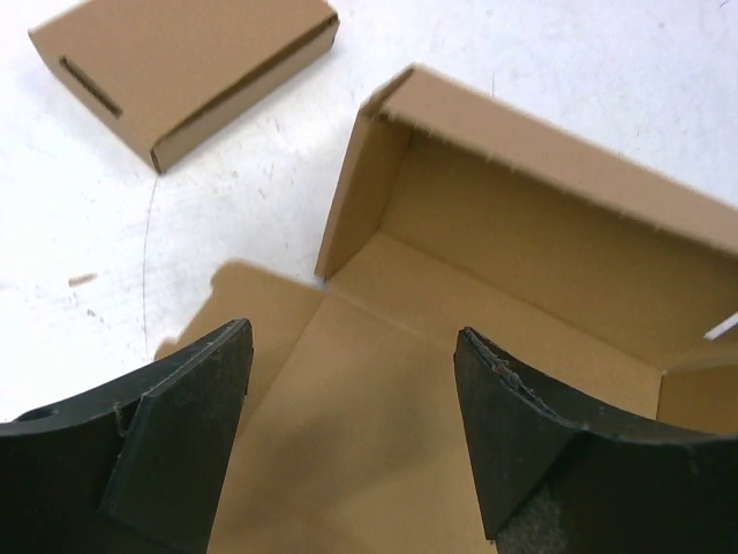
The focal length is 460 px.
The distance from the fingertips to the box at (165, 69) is seven inches.
